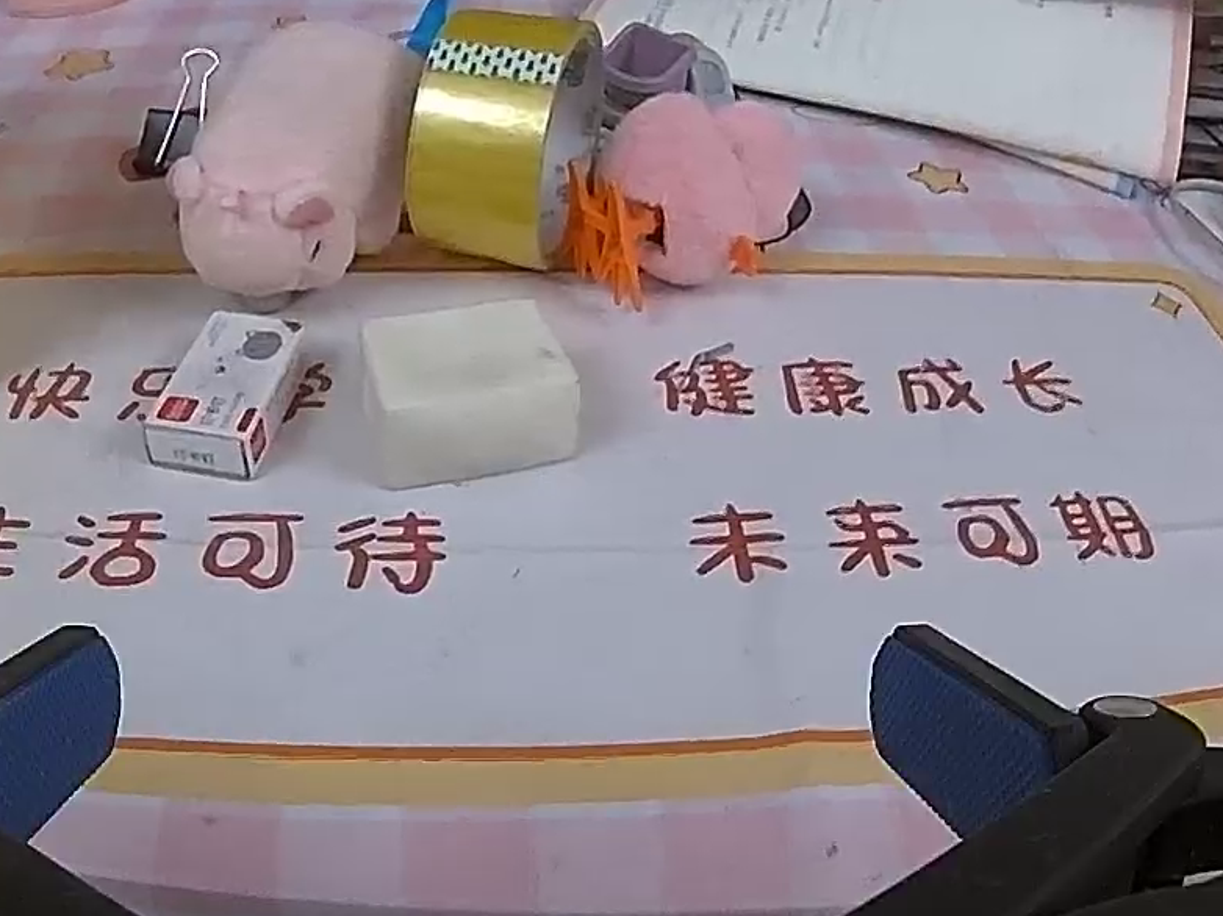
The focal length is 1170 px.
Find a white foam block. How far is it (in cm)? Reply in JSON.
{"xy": [471, 393], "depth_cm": 29.9}
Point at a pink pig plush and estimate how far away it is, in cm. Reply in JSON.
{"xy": [283, 182], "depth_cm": 33.9}
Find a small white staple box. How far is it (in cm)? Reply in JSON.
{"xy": [224, 396], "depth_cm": 31.5}
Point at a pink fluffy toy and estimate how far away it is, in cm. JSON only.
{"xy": [690, 189], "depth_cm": 35.5}
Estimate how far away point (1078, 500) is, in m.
0.304
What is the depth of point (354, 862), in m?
0.221
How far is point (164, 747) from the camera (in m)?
0.241
